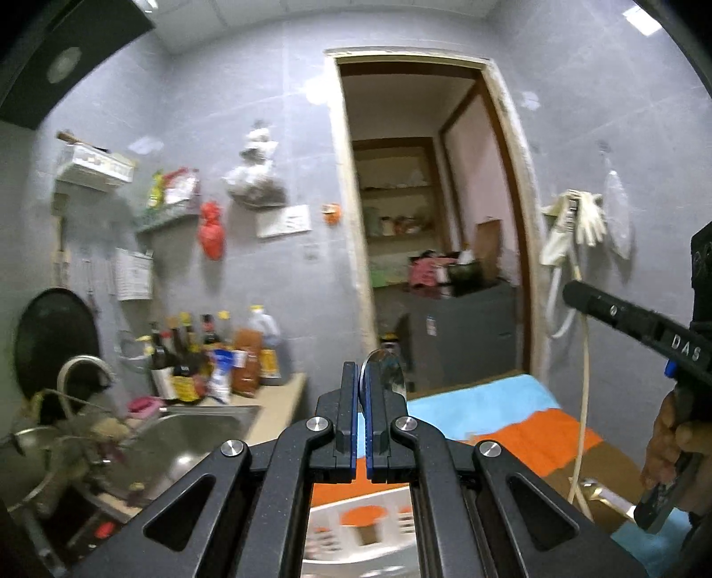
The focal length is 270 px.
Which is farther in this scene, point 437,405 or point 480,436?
point 437,405

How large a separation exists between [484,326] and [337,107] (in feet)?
3.98

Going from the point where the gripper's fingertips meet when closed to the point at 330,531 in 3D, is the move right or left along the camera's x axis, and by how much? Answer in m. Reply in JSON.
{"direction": "left", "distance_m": 0.027}

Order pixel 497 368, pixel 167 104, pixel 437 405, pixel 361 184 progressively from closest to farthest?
pixel 437 405 < pixel 167 104 < pixel 497 368 < pixel 361 184

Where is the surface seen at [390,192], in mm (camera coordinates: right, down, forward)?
(268, -896, 2139)

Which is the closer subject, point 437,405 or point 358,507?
point 358,507

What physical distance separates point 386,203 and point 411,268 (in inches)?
24.37

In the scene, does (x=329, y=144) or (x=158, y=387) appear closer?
(x=158, y=387)

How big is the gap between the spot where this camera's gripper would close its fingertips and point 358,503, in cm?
18.3

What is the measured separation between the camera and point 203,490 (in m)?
0.05

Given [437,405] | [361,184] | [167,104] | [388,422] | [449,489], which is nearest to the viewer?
[449,489]

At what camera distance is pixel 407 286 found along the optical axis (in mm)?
2091

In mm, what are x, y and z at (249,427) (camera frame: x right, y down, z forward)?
(-257, 302, 562)

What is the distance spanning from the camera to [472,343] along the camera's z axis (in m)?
1.31

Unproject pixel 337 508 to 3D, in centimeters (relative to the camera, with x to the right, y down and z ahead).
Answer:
(-2.0, 20.1, 20.6)

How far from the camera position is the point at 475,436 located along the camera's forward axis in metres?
0.43

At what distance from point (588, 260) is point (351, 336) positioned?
0.93m

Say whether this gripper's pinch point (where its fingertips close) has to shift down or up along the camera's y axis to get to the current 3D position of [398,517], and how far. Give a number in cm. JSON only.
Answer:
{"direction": "down", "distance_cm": 19.1}

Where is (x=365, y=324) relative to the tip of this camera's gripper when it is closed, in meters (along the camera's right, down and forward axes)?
(0.026, 0.047, 0.771)

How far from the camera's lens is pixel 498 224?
139.8 centimetres

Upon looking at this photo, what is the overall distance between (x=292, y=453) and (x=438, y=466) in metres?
0.04

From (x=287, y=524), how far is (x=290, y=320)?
864mm

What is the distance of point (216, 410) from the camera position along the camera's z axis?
646 millimetres

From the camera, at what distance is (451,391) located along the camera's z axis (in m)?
0.59

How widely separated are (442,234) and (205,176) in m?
1.82

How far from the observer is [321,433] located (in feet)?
0.25

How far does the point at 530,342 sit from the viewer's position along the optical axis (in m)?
1.01
